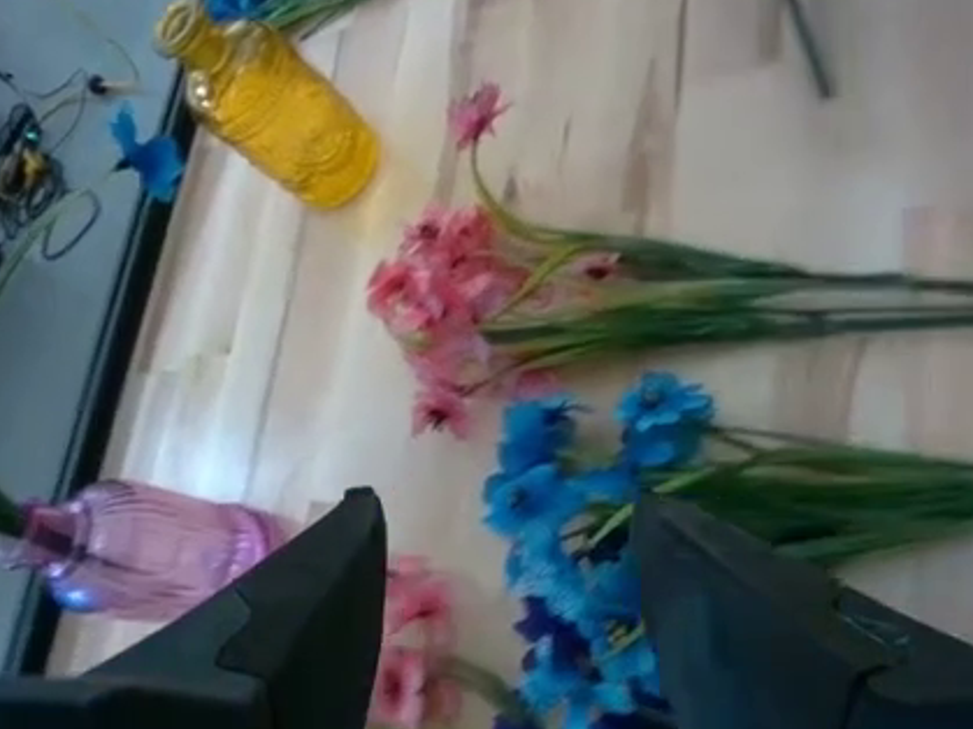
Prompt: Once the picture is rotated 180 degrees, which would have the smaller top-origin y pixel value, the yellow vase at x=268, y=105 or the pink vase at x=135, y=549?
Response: the pink vase

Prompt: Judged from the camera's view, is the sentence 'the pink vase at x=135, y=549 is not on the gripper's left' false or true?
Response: false

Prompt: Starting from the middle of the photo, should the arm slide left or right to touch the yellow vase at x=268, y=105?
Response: left

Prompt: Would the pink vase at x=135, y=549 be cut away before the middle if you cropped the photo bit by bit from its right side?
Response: no

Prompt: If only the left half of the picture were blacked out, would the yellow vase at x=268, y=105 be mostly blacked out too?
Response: yes

